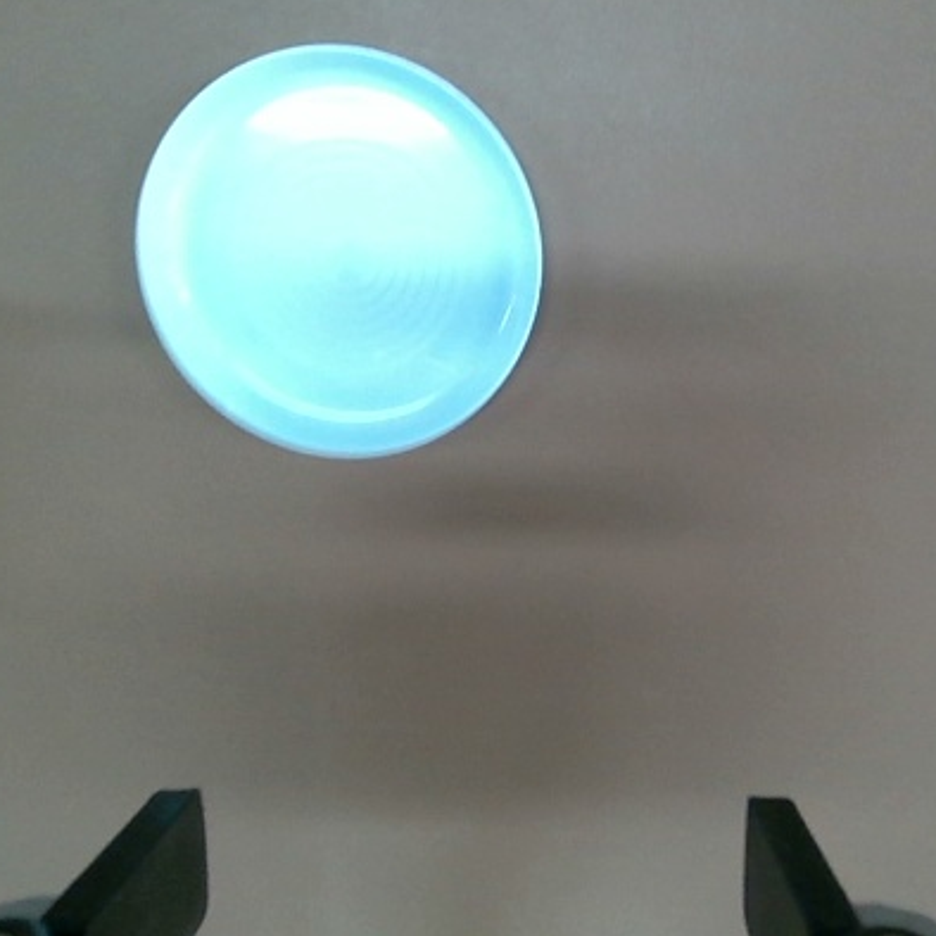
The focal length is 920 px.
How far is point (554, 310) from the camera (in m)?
0.452
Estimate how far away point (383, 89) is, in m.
0.413
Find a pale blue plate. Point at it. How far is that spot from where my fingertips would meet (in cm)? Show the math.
Where the fingertips would meet: pixel (484, 820), depth ≈ 16.4 cm
Pale blue plate: pixel (340, 222), depth ≈ 43.3 cm
Forward = object depth - fingertip depth = 43.3 - 16.4 = 26.9 cm
Right of the fingertips ≈ -8.6 cm
Down from the fingertips ≈ -18.4 cm
Distance = √(forward² + right² + down²) = √(26.9² + (-8.6)² + (-18.4)²) = 33.7 cm
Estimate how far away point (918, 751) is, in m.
0.543
